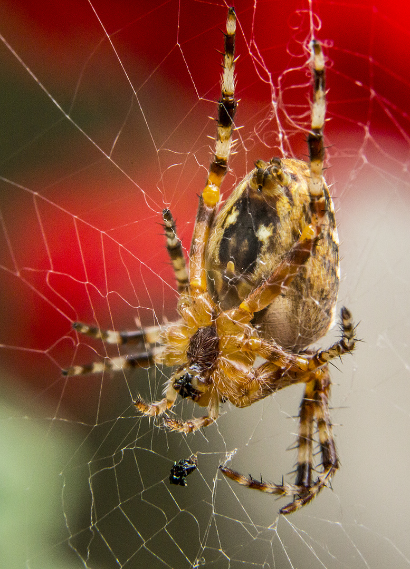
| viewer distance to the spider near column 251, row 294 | 24 mm |
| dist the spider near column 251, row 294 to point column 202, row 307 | 3 mm |
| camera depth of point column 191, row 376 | 25 mm |
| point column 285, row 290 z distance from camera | 24 mm |
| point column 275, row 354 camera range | 26 mm |
